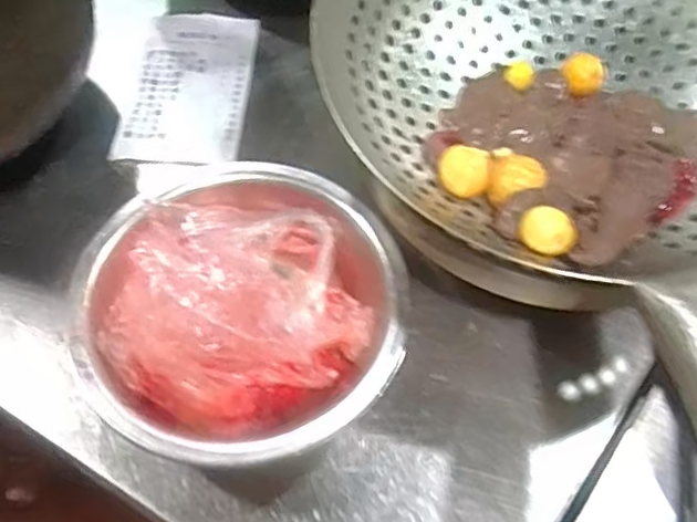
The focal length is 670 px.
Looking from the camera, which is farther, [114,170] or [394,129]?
[114,170]

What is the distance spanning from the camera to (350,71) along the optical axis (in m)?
0.35

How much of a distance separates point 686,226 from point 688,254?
0.02 metres

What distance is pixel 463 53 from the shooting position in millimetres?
401

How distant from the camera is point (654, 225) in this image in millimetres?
330

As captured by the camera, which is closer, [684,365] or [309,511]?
[684,365]

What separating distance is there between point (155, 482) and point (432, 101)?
0.25 meters

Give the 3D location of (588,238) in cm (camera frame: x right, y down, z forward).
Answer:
(10.9, -1.0, 30.5)

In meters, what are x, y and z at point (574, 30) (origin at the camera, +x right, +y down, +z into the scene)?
(0.138, -0.140, 0.407)

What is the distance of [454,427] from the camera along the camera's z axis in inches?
13.28

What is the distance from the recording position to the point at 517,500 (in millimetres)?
318

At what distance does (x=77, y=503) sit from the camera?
43.87 inches

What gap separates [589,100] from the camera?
0.38 m

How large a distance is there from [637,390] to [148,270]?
0.25 m

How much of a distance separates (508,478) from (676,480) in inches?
3.18

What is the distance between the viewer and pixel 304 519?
311mm

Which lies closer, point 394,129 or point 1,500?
point 394,129

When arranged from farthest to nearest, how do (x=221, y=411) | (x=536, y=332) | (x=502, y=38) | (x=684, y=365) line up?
(x=502, y=38) > (x=536, y=332) > (x=221, y=411) > (x=684, y=365)

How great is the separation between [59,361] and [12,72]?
145 millimetres

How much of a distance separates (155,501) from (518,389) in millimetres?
189

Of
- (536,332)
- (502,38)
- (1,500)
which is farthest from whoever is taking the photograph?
(1,500)

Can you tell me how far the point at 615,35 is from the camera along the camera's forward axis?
0.40 meters

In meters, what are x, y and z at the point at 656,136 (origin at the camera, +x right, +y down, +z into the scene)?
(0.167, -0.067, 0.362)
